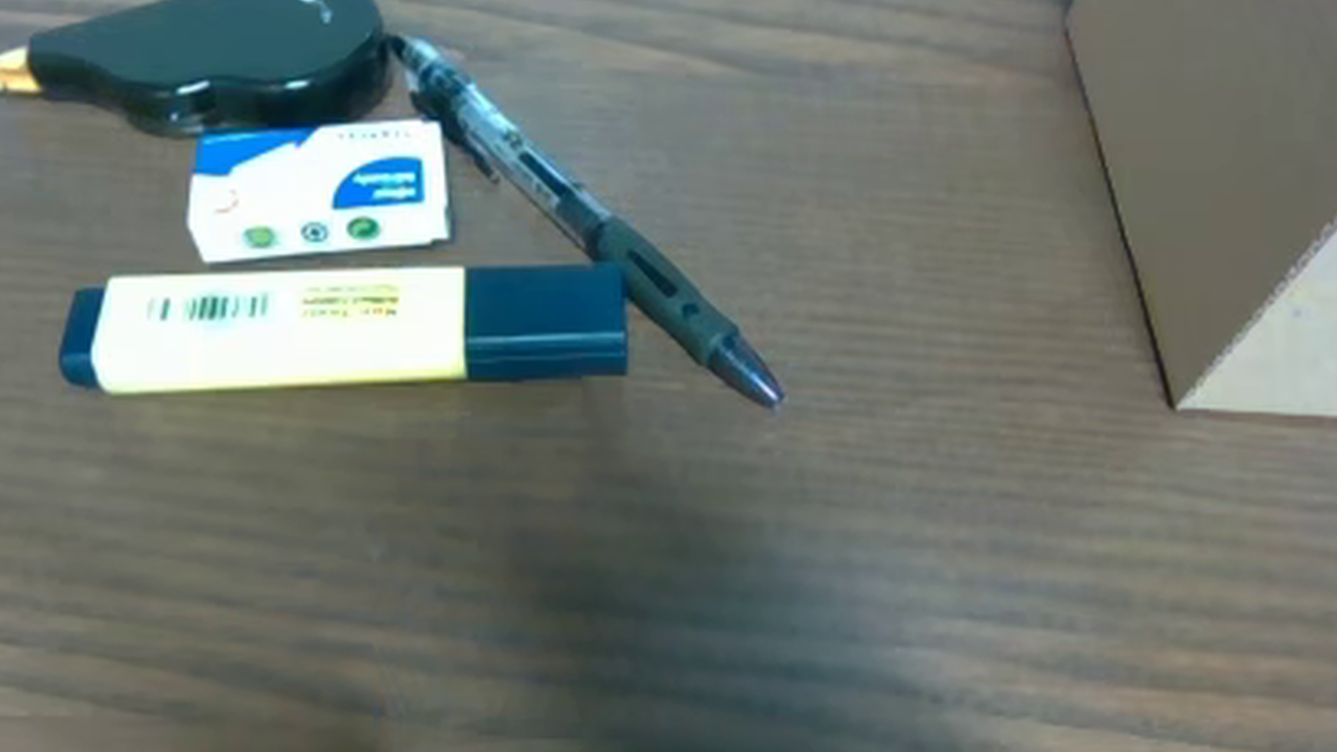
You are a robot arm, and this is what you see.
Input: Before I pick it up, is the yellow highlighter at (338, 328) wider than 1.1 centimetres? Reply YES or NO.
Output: YES
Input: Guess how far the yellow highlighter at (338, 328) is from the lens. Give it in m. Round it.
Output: 0.22 metres or so.
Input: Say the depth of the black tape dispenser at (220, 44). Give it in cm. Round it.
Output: I'd say 25 centimetres.
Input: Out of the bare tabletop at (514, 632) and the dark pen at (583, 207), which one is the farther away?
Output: I think the dark pen.
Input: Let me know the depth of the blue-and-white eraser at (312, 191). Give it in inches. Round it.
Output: Close to 9 inches.
